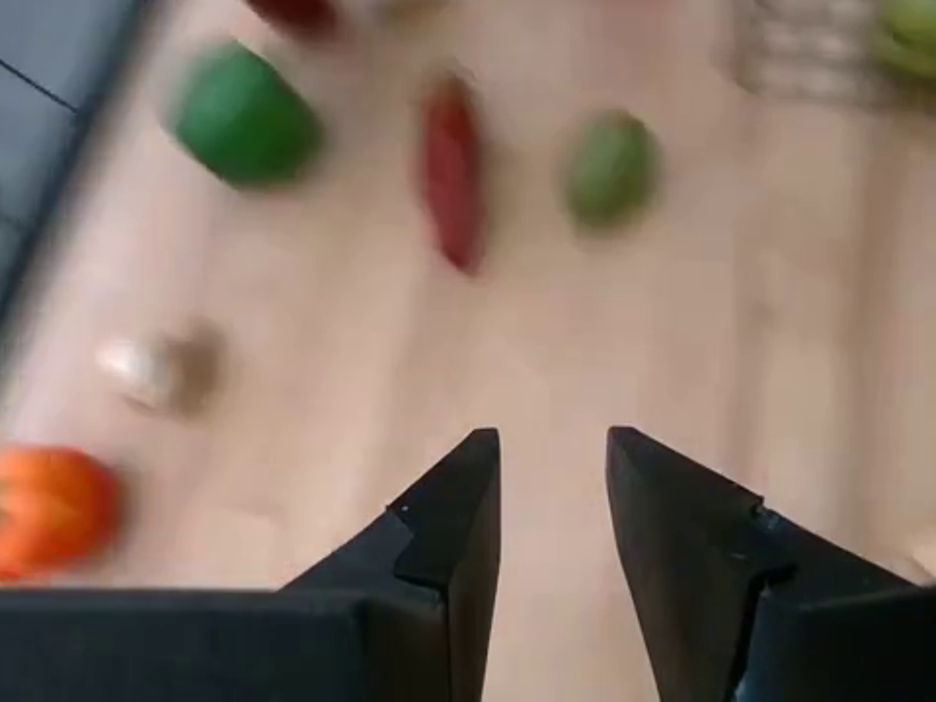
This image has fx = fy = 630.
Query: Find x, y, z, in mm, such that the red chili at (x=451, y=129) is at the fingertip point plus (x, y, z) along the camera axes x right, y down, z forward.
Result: (-34, -154, 265)
